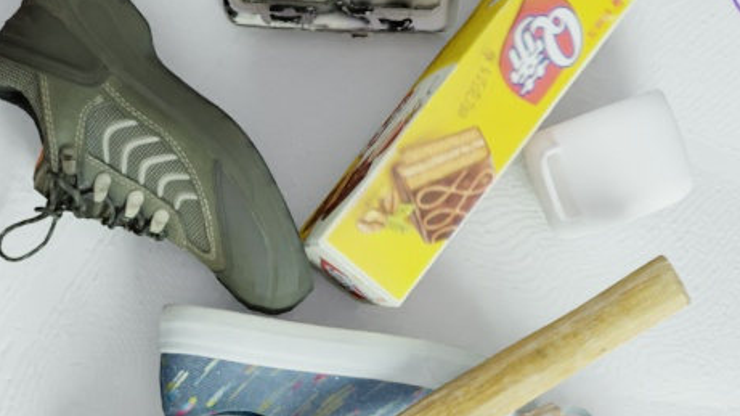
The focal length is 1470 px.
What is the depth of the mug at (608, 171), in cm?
89.5
